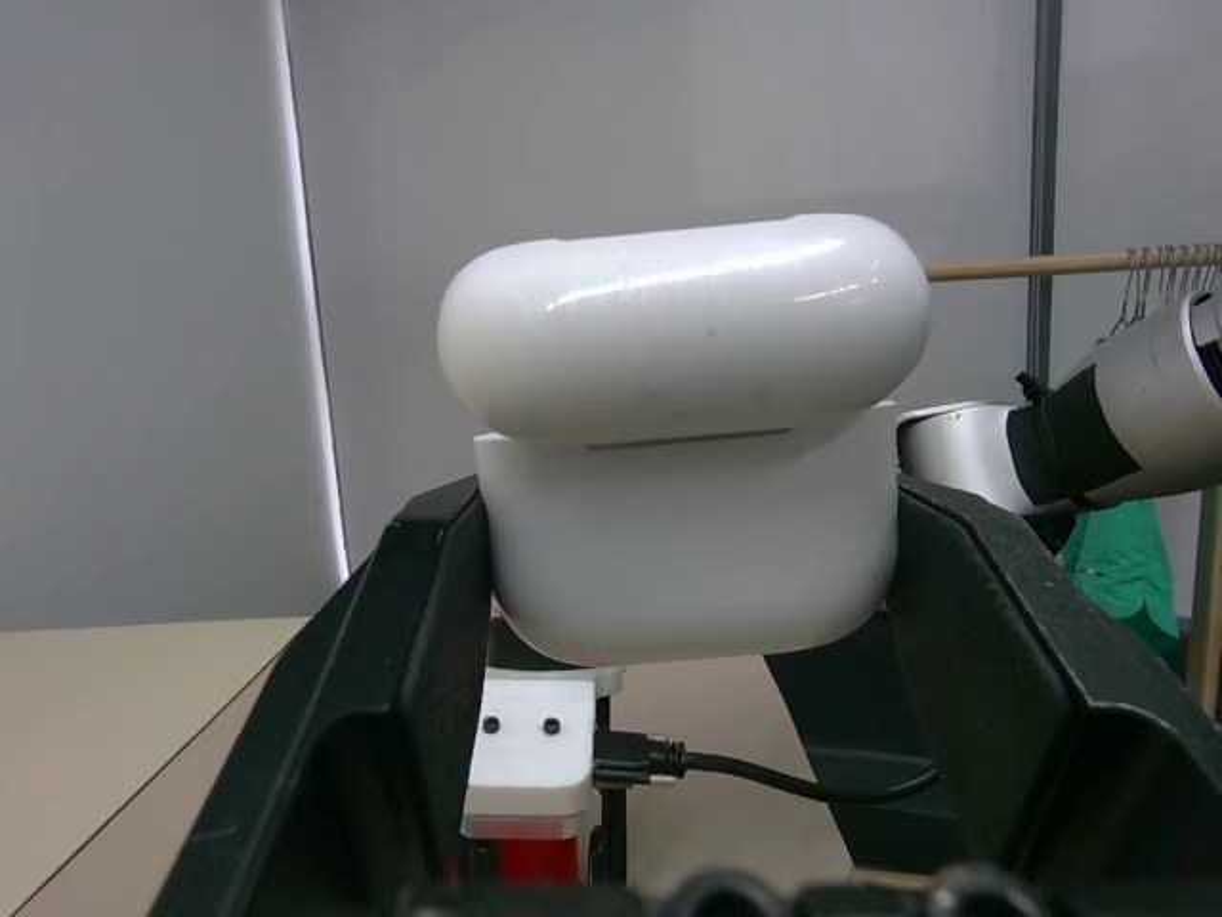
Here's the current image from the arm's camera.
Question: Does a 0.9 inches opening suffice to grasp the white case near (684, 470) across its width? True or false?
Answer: False

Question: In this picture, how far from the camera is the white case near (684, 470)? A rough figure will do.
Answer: About 3 inches from the camera.

